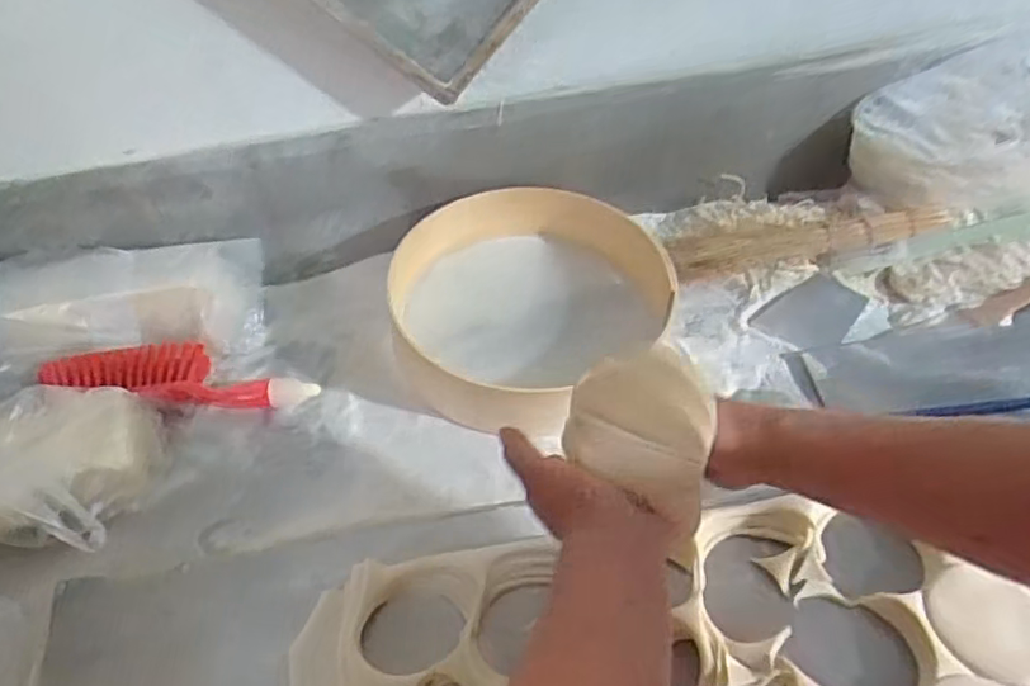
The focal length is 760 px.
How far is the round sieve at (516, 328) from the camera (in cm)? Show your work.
Edges: (388, 306), (676, 306)
Actual span ≈ 32.3 cm
Span in the image = 676 − 388 = 288 px
Distance = focal length × actual span ÷ span in the image = 760 × 32.3 ÷ 288 = 85.2 cm
